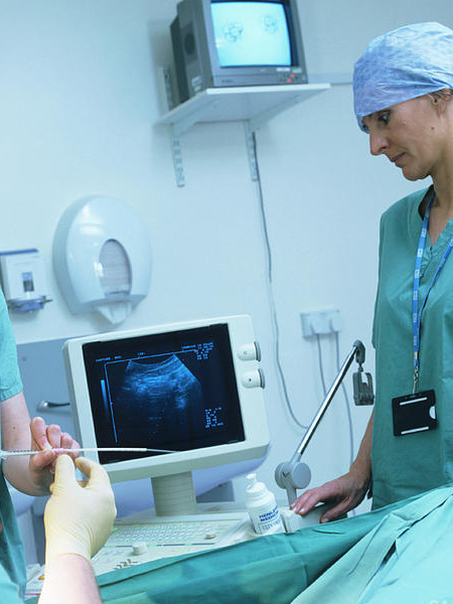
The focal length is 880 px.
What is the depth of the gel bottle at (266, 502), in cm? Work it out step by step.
Edges: (250, 474), (271, 534)
Physical size: about 11.6 cm
Size in pixels = sqrt((271 - 250)^2 + (534 - 474)^2) = 64 px
Distance = focal length * physical size / size in pixels = 880 * 11.6 / 64 = 159.5 cm
